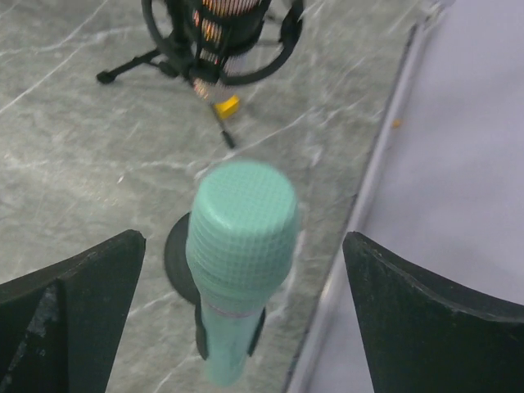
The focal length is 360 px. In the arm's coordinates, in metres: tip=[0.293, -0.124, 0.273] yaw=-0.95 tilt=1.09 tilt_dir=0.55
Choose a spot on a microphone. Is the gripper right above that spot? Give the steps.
Microphone: at (244, 224)
Spot straight below the gripper: (240, 239)
Error right in the image ≈ -0.002 m
Error up in the image ≈ 0.002 m
Image right, in the arm's axes = (cos(yaw), sin(yaw)) = (cos(-0.95), sin(-0.95)) = (0.582, -0.813)
Image up, in the arm's axes = (-sin(yaw), cos(yaw)) = (0.813, 0.582)
Move = error right × image right + error up × image up = -0.002 × (0.582, -0.813) + 0.002 × (0.813, 0.582) = (0.000, 0.003) m
Goal = tip + move = (0.293, -0.124) + (0.000, 0.003) = (0.293, -0.121) m
Distance to move = √(0.000² + 0.003²) = 0.003 m
Lined up (within 0.02 m)? 0.003 < 0.02, so yes
